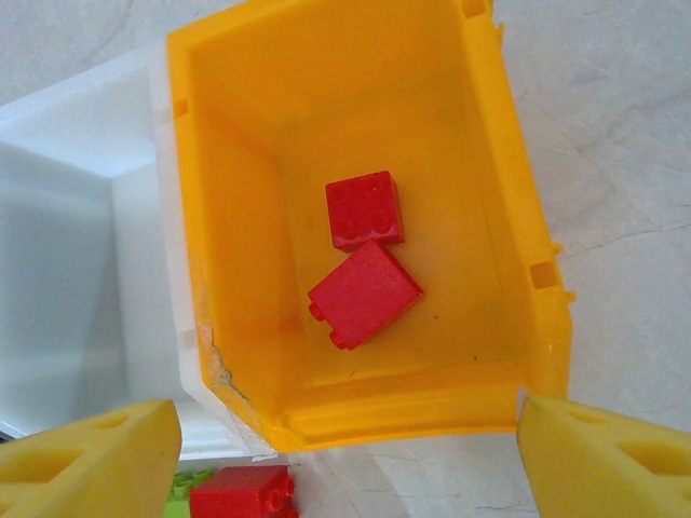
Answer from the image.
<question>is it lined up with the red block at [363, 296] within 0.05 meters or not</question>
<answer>yep</answer>
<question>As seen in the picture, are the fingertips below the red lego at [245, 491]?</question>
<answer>nope</answer>
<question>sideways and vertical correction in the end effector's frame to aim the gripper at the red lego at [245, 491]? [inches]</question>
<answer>1.8 inches to the left, 4.3 inches down</answer>
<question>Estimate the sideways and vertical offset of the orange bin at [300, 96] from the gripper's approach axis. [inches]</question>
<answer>0.9 inches to the left, 2.1 inches up</answer>
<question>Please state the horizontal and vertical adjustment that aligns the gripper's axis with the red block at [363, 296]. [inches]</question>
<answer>0.3 inches to the right, 0.8 inches down</answer>
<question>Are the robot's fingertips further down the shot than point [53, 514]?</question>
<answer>nope</answer>
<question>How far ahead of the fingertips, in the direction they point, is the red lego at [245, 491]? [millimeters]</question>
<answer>60 millimeters</answer>
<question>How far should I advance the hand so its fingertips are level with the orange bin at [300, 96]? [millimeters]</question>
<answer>159 millimeters</answer>
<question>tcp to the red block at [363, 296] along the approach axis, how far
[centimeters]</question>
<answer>8.8 centimeters</answer>
